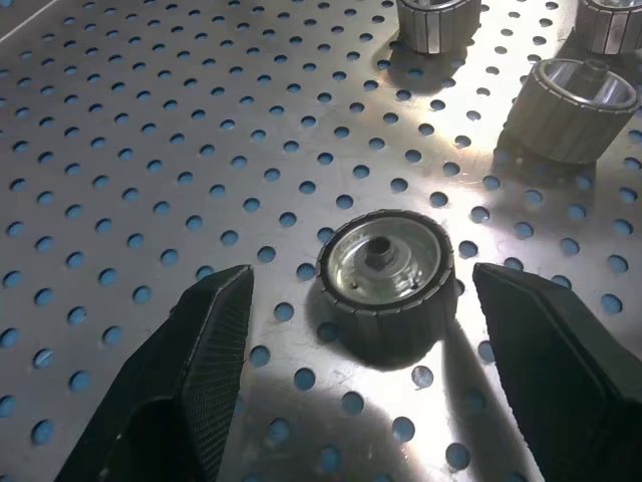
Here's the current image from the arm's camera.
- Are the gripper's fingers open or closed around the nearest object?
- The fingers are open, with one on either side of the object.
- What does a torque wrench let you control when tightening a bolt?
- How tightly it's turned
- Depth-wise, the spot at pixel (138, 351) or the spot at pixel (324, 140): which comes first? Return JSON.
- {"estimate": "spot at pixel (138, 351)"}
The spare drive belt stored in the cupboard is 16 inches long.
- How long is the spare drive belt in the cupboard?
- The spare drive belt is 16 inches long.
- Need to know if the spot at pixel (90, 341) is further from the camera than the spot at pixel (465, 47). Return JSON.
- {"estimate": false}
- Camera distance of the spot seen at (386, 272), in centimetres? Return JSON.
- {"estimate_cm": 9.8}
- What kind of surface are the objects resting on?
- They are resting on a shiny metal sheet full of small round holes.
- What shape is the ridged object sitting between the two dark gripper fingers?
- It is a short, round cylinder.
